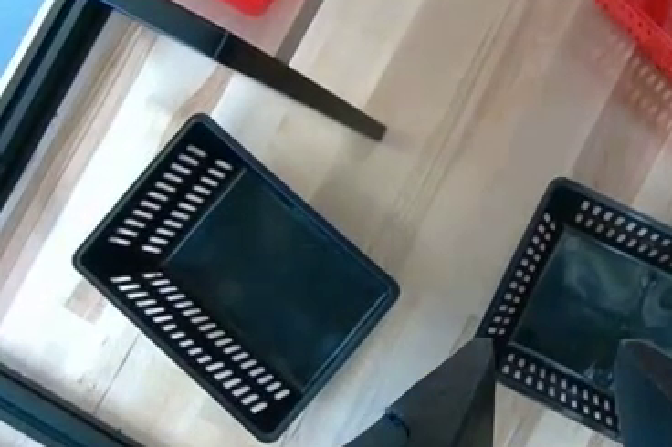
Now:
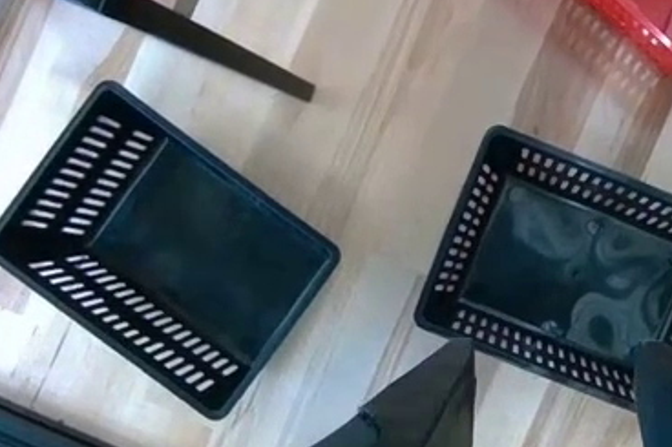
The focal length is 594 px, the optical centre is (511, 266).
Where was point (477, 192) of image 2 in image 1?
[536, 240]
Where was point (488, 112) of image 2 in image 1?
[550, 162]
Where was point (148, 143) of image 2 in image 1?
[228, 171]
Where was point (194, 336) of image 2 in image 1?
[251, 358]
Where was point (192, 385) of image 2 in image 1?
[247, 406]
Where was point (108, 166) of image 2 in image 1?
[189, 191]
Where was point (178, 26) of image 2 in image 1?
[274, 70]
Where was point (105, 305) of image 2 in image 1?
[173, 322]
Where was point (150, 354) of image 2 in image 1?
[210, 373]
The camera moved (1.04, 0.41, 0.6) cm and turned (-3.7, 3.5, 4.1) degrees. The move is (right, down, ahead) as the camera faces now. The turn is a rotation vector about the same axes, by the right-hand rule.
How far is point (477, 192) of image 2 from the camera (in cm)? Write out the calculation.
Same point in image 1: (536, 240)
Lens distortion: small
Corrected for the turn = (536, 240) rotated by (3.7, -3.5, -4.1) degrees = (496, 201)
Disparity in x = 496 - 477 = 19 px
Pixels from centre = 496 - 511 = -15 px
Depth = (focal length * move right - pixels from centre * move ahead) / disparity = (594 * 1.04 - (-15) * 0.6) / 19 = (617.76 - (-9)) / 19 = 626.76 / 19 = 33.0 cm
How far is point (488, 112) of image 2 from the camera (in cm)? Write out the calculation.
Same point in image 1: (550, 162)
Lens distortion: small
Corrected for the turn = (550, 162) rotated by (3.7, -3.5, -4.1) degrees = (505, 121)
Disparity in x = 505 - 488 = 17 px
Pixels from centre = 505 - 511 = -6 px
Depth = (focal length * move right - pixels from centre * move ahead) / disparity = (594 * 1.04 - (-6) * 0.6) / 17 = (617.76 - (-3.6)) / 17 = 621.36 / 17 = 36.6 cm
